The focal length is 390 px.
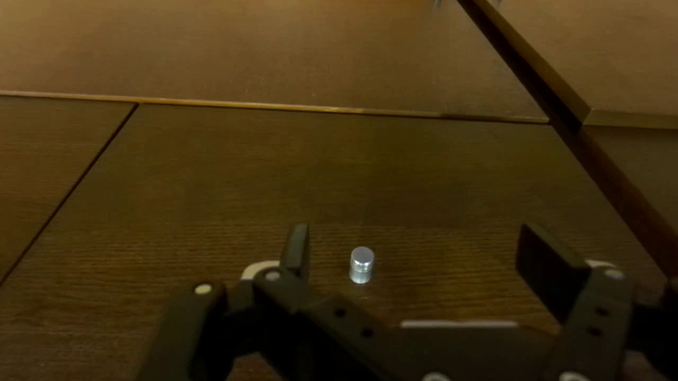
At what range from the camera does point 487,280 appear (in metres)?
0.20

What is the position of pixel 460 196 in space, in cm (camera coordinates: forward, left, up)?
(25.2, -7.7, -0.2)

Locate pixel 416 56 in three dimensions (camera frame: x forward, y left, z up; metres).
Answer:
(0.421, -0.082, 0.148)

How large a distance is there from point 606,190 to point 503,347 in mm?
255

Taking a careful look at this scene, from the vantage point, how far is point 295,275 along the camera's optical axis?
11.8cm

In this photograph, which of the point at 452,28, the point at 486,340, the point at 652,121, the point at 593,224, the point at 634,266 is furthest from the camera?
the point at 452,28

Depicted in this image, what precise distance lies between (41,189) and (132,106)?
0.10 meters

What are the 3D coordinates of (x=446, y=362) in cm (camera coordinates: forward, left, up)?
(7.5, -2.1, -3.3)

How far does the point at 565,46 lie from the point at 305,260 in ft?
1.47

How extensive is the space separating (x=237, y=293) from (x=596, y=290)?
9.9 centimetres

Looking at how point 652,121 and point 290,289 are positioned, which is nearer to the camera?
point 290,289

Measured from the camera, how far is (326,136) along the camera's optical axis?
0.30 m

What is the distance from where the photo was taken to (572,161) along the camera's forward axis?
0.29 metres

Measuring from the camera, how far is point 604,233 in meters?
0.24

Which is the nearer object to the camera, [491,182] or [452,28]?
[491,182]

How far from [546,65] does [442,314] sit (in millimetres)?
328

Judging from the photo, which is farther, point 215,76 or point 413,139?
point 215,76

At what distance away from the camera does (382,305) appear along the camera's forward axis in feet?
0.61

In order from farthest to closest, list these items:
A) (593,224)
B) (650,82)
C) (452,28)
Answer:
(452,28)
(650,82)
(593,224)

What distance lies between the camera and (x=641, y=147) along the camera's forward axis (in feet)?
1.02

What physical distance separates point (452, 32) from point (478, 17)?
0.360 feet

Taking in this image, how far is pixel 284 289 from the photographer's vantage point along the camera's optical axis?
4.30 inches

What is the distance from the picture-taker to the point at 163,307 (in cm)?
17.9
